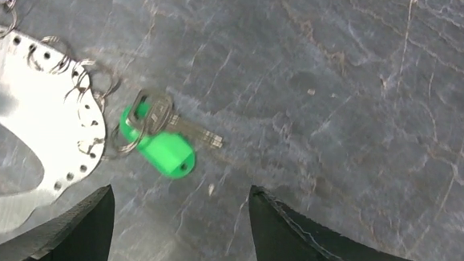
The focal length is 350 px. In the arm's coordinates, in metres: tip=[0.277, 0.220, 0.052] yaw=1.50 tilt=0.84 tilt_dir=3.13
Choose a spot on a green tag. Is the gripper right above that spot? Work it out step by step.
Green tag: pixel (166, 149)
Spot straight below the gripper: (188, 181)
Offset right in the picture ≈ -0.012 m
Offset up in the picture ≈ 0.017 m
Picture right, in the arm's axes = (cos(yaw), sin(yaw)) = (cos(1.50), sin(1.50)) = (0.071, 0.997)
Picture up, in the arm's axes = (-sin(yaw), cos(yaw)) = (-0.997, 0.071)
Move = offset right · picture right + offset up · picture up = -0.012 · (0.071, 0.997) + 0.017 · (-0.997, 0.071) = (-0.018, -0.011) m
New position = tip + move = (0.277, 0.220) + (-0.018, -0.011) = (0.259, 0.209) m
Length of the move = √((-0.018)² + (-0.011)²) = 0.021 m
Lined up (within 0.02 m)? 0.021 ≥ 0.02, so no
